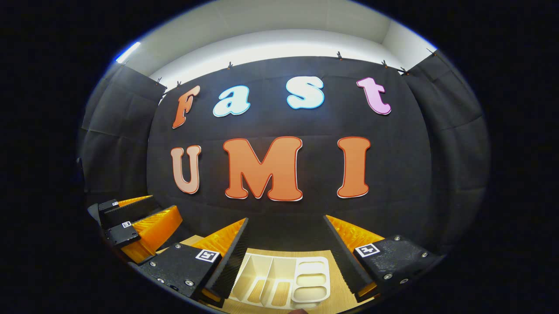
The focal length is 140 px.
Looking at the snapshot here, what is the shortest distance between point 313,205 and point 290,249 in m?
0.327

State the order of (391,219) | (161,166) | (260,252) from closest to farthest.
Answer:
1. (391,219)
2. (260,252)
3. (161,166)

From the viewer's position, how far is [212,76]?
0.628 meters

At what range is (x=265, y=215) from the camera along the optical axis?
58.7cm

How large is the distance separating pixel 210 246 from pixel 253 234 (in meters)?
0.640

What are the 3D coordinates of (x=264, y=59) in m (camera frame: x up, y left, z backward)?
(0.644, 0.087, -0.579)

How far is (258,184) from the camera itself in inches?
22.76

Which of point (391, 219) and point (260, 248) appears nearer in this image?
point (391, 219)

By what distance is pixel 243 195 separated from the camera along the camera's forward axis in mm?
594

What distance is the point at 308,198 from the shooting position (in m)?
0.548

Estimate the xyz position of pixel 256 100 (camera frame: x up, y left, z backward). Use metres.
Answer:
(0.313, 0.112, -0.581)

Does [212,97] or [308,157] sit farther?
[212,97]

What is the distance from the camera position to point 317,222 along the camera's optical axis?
55.1 centimetres

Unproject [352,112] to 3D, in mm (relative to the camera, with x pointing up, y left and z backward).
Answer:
(234, -308, -509)

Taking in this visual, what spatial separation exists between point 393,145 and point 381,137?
8.1cm

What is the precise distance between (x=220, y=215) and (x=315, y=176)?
524 mm

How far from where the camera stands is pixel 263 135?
1.872 feet

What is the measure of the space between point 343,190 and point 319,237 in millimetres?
296

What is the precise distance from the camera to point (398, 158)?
1.555 feet

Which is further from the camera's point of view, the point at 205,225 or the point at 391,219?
the point at 205,225

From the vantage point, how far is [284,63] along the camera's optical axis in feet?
1.829

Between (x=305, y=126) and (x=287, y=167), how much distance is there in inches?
7.87

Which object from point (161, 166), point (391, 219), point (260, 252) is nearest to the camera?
point (391, 219)
